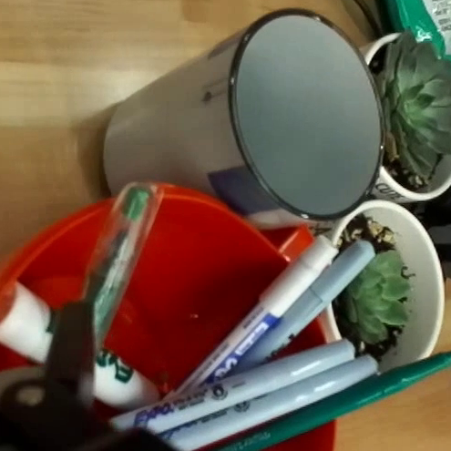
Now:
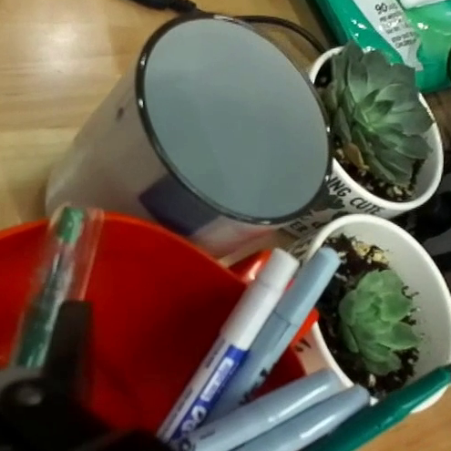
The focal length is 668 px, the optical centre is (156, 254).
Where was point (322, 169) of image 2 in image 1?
[371, 174]
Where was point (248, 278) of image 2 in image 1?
[288, 255]
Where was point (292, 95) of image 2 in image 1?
[358, 98]
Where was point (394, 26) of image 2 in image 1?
[443, 8]
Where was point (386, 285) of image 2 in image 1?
[390, 266]
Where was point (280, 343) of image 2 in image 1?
[310, 314]
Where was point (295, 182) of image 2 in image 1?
[347, 182]
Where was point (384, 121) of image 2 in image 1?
[422, 114]
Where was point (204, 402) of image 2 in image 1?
[237, 355]
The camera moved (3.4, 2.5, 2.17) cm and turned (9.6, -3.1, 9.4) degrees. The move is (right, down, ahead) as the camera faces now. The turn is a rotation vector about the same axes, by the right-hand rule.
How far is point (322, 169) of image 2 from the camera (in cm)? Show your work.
Same point in image 1: (371, 174)
Lens distortion: small
Corrected for the turn = (371, 174) rotated by (-9.6, 3.1, -9.4) degrees = (402, 248)
Disparity in x = 402 − 322 = 80 px
Pixels from centre = 402 − 156 = 246 px
Depth = (focal length × move right − pixels from centre × move ahead) / disparity = (668 × 3.4 − 246 × 2.17) / 80 = (2271.2 − 533.82) / 80 = 1737.38 / 80 = 21.7 cm
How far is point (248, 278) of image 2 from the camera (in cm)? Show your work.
Same point in image 1: (288, 255)
Lens distortion: small
Corrected for the turn = (288, 255) rotated by (-9.6, 3.1, -9.4) degrees = (335, 343)
Disparity in x = 335 − 248 = 87 px
Pixels from centre = 335 − 156 = 179 px
Depth = (focal length × move right − pixels from centre × move ahead) / disparity = (668 × 3.4 − 179 × 2.17) / 87 = (2271.2 − 388.43) / 87 = 1882.77 / 87 = 21.6 cm
